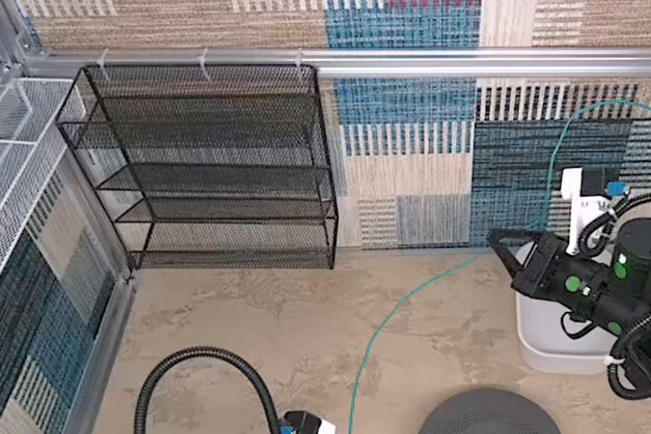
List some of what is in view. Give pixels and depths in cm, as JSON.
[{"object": "black wire mesh shelf", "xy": [190, 166], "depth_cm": 112.7}]
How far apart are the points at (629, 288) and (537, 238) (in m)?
0.129
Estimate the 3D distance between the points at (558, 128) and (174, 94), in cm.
59.7
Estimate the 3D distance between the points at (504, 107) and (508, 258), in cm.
42.0
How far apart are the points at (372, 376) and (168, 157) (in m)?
0.495
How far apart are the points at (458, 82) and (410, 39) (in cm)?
10.1
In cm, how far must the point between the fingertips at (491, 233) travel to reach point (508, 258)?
4.3
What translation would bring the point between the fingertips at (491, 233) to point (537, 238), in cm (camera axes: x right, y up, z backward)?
4.3, -1.2, 5.4
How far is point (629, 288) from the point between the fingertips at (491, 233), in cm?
19.7
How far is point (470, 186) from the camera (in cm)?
119.0
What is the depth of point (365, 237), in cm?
125.6
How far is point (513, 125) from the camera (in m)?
1.095
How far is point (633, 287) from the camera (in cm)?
62.3
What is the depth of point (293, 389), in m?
1.052
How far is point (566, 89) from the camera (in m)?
1.046
